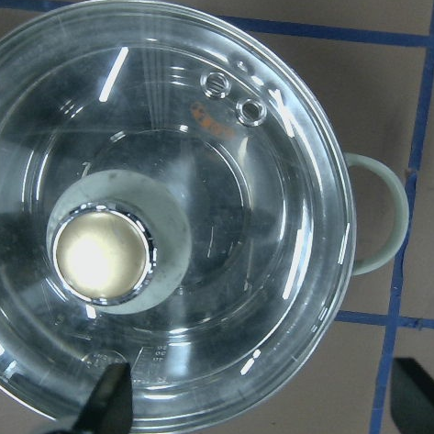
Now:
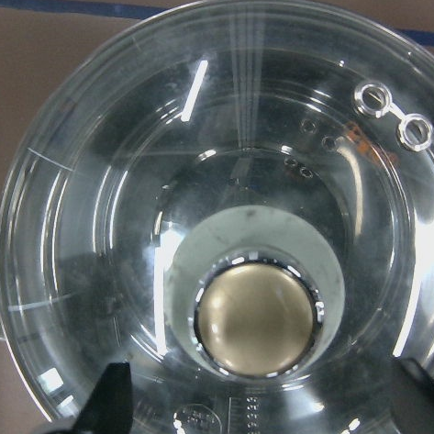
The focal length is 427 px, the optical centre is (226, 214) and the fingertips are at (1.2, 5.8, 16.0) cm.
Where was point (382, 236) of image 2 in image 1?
[271, 205]
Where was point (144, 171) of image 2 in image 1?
[71, 145]
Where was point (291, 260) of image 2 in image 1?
[137, 211]
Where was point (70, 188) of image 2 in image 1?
out of view
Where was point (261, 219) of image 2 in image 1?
[121, 180]
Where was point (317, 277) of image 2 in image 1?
[166, 226]
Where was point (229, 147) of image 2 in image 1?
[144, 127]
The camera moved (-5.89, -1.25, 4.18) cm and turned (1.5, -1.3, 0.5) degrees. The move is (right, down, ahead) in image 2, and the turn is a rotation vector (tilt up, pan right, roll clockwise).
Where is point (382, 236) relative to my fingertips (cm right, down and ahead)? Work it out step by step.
Same point in image 1: (271, 205)
Lens distortion: small
Without the rotation = (271, 205) rotated by (-1.5, 1.3, -0.5) degrees = (281, 216)
Disparity in x = 281 - 382 = -101 px
Pixels from centre = 281 - 226 = 55 px
Depth = (focal length * move right - pixels from centre * move ahead) / disparity = (427 * (-5.89) - 55 * 4.18) / (-101) = (-2515.03 - 229.9) / (-101) = -2744.93 / (-101) = 27.2 cm
Right of the camera = (x - centre x) * depth / focal length = (382 - 226) * 27.2 / 427 = 9.9 cm
Down from the camera = (y - centre y) * depth / focal length = (236 - 214) * 27.2 / 427 = 1.4 cm
Offset = (right, down, depth) - fingertips = (9.9, 1.4, 27.2) - (1.2, 5.8, 16.0) = (8.7, -4.4, 11.2) cm
Between the fingers? no
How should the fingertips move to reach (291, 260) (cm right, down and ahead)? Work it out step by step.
Same point in image 1: (137, 211)
Lens distortion: small
Without the rotation = (137, 211) rotated by (-1.5, 1.3, -0.5) degrees = (147, 223)
Disparity in x = 147 - 291 = -144 px
Pixels from centre = 147 - 226 = -79 px
Depth = (focal length * move right - pixels from centre * move ahead) / disparity = (427 * (-5.89) - (-79) * 4.18) / (-144) = (-2515.03 - (-330.22)) / (-144) = -2184.81 / (-144) = 15.2 cm
Right of the camera = (x - centre x) * depth / focal length = (291 - 226) * 15.2 / 427 = 2.3 cm
Down from the camera = (y - centre y) * depth / focal length = (260 - 214) * 15.2 / 427 = 1.6 cm
Offset = (right, down, depth) - fingertips = (2.3, 1.6, 15.2) - (1.2, 5.8, 16.0) = (1.1, -4.2, -0.8) cm
Between the fingers? no
